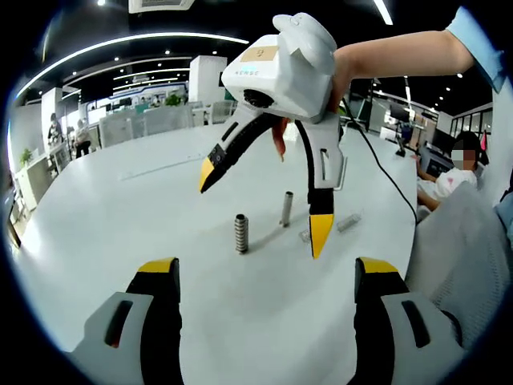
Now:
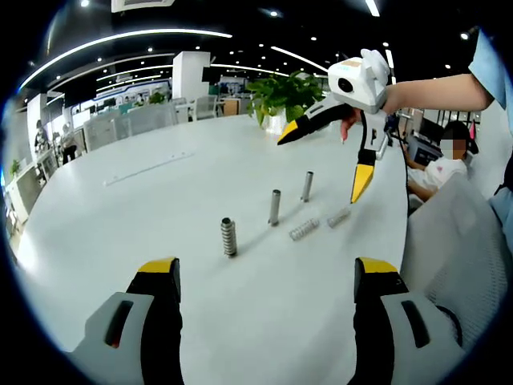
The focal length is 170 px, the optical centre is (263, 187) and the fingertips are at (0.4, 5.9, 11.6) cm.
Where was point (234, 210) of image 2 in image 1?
[248, 208]
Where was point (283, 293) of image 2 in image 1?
[290, 290]
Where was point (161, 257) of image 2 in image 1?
[163, 256]
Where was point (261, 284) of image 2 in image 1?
[270, 281]
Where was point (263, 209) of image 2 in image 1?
[275, 210]
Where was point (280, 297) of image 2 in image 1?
[287, 294]
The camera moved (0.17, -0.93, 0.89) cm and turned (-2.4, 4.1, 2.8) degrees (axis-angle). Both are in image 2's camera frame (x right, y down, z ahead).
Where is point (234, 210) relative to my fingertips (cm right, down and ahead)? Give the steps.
In image 1: (248, 208)
Lens distortion: small
Without the rotation = (248, 208) rotated by (2.4, -4.1, -2.8) degrees = (237, 202)
Shift in y = 202 - 210 = -8 px, too small to triangulate
Depth by eye ≈ 27.6 cm
Right of the camera = (x - centre x) × depth / focal length = (234 - 263) × 27.6 / 170 = -4.7 cm
Down from the camera = (y - centre y) × depth / focal length = (210 - 187) × 27.6 / 170 = 3.7 cm
Offset = (right, down, depth) - fingertips = (-4.7, 3.7, 27.6) - (0.4, 5.9, 11.6) = (-5.1, -2.2, 16.0) cm
Between the fingers? no
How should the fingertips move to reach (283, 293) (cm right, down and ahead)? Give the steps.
In image 1: (290, 290)
Lens distortion: large, but it has little effect on this depth
Without the rotation = (290, 290) rotated by (2.4, -4.1, -2.8) degrees = (282, 278)
Shift in y = 278 - 293 = -15 px
Pixels from centre = 278 - 187 = 91 px
Depth = (focal length × move down - pixels from centre × move ahead) / shift = (170 × (-0.93) - 91 × 0.89) / (-15) = (-158.1 - 80.99) / (-15) = -239.09 / (-15) = 15.9 cm
Right of the camera ≈ 2.2 cm
Down from the camera ≈ 11.5 cm
Offset = (right, down, depth) - fingertips = (2.2, 11.5, 15.9) - (0.4, 5.9, 11.6) = (1.8, 5.6, 4.3) cm
Between the fingers? no
